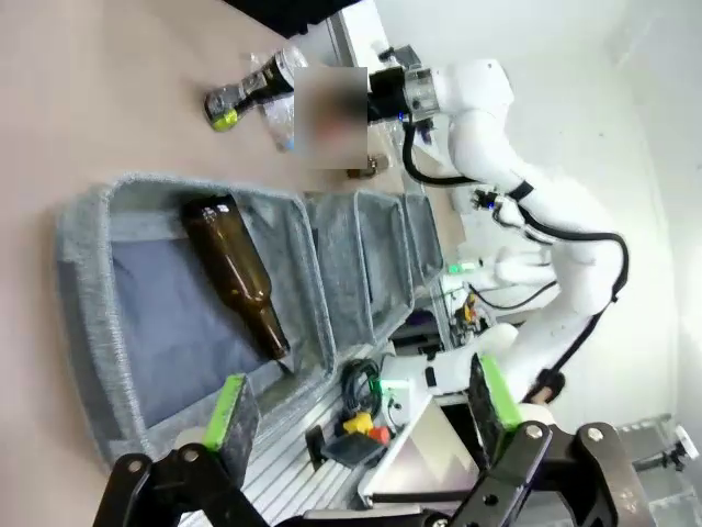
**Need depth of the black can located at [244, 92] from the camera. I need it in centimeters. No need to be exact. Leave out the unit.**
41

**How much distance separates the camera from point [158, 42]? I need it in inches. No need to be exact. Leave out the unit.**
15

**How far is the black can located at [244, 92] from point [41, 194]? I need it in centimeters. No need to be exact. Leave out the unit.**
26

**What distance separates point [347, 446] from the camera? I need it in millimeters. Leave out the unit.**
705

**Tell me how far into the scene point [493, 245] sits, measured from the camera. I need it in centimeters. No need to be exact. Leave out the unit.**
314

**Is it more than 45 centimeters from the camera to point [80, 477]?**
No.

